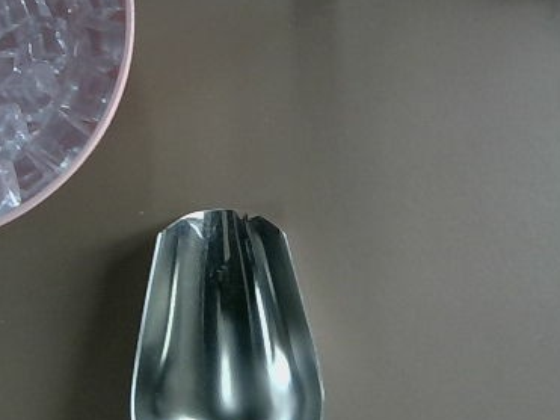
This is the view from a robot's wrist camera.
What's the distance from my viewpoint to the point at (x=536, y=247) in m? Answer in a sentence.
Answer: The picture puts the point at (x=536, y=247) at a depth of 0.414 meters.
Can you tell how far the point at (x=269, y=404) is from the camera in m? Answer in a sentence.
Answer: The depth of the point at (x=269, y=404) is 0.374 meters.
the depth at the point at (x=376, y=56) in m? Answer in a sentence.
Answer: The camera sees the point at (x=376, y=56) at a depth of 0.407 meters.
Tell me the distance between the camera and the point at (x=430, y=231). Give it in m. Answer in a sentence.
Answer: By my estimate, the point at (x=430, y=231) is 0.411 meters from the camera.
What's the range from the camera to the point at (x=254, y=65) in m? Answer in a sentence.
Answer: Looking through the camera, the point at (x=254, y=65) is about 0.403 meters away.
